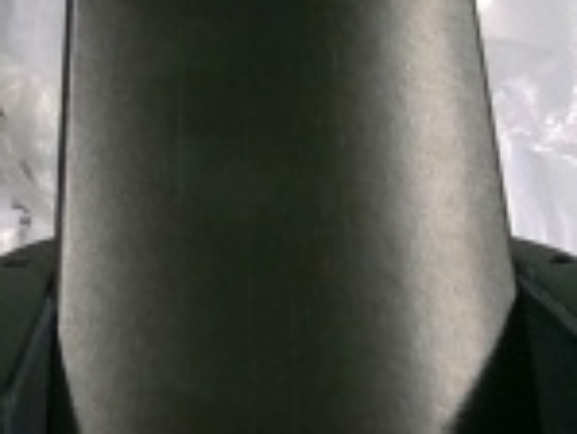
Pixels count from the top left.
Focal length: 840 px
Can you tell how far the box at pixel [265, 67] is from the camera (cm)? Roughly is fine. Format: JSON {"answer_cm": 9}
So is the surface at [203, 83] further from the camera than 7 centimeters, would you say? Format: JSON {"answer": true}
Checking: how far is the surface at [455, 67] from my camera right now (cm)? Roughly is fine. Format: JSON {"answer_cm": 10}
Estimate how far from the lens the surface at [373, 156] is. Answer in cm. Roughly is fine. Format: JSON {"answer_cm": 9}
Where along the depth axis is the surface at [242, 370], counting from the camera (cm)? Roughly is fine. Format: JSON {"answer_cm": 8}
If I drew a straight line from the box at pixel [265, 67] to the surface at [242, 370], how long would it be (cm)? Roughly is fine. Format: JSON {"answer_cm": 3}
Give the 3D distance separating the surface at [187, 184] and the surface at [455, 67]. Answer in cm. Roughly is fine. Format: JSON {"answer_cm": 3}
